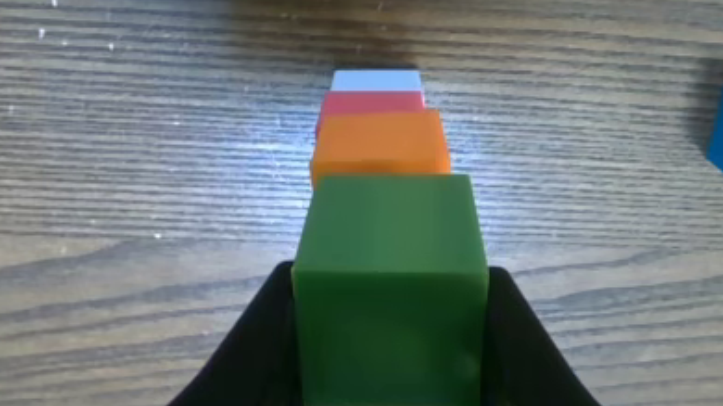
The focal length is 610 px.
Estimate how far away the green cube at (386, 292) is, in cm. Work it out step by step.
Actual size ≈ 2.6 cm
Opposite edges: (295, 292), (486, 292)
Apparent size = 486 - 295 = 191 px
Depth = focal length · actual size / apparent size = 610 · 2.6 / 191 = 8.3 cm
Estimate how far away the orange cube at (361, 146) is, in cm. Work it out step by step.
Actual size ≈ 2.4 cm
Opposite edges: (315, 150), (443, 140)
Apparent size = √((443 - 315)² + (150 - 140)²) = 128 px
Depth = focal length · actual size / apparent size = 610 · 2.4 / 128 = 11.4 cm
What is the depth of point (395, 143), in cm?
11.6
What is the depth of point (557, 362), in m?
0.073
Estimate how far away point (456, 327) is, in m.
0.084
